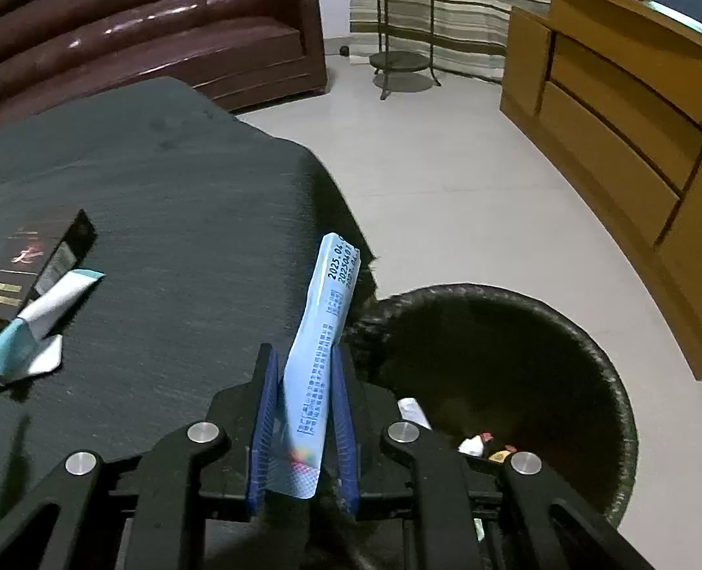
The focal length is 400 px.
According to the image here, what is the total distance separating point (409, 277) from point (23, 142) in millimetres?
838

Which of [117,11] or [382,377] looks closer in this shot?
[382,377]

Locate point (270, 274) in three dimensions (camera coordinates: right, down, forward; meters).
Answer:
(-0.039, -0.005, 0.188)

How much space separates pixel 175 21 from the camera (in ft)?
4.744

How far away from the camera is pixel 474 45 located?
1.620 metres

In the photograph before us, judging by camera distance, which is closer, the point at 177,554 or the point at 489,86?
the point at 177,554

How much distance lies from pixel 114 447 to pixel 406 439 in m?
0.121

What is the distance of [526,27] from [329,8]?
1.195 metres

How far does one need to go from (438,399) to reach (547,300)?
691 mm

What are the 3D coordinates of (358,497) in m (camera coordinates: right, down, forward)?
(0.002, 0.039, 0.066)

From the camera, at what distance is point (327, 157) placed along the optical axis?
1.318 m

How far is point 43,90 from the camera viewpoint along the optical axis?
1.242m

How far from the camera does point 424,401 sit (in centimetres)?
34.1

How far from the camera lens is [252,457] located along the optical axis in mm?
74

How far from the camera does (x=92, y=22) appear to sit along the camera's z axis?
52.23 inches

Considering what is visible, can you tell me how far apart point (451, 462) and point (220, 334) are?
12.3 cm

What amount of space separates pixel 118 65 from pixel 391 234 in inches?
54.19

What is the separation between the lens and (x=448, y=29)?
1589 mm

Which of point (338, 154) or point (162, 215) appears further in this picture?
point (338, 154)

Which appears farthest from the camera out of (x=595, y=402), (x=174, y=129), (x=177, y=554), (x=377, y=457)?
(x=174, y=129)

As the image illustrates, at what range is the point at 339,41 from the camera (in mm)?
1973

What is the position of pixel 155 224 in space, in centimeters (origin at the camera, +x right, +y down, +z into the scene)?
(-11.6, -3.5, 21.6)

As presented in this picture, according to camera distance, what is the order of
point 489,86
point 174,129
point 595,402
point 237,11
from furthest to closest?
point 489,86 → point 237,11 → point 174,129 → point 595,402
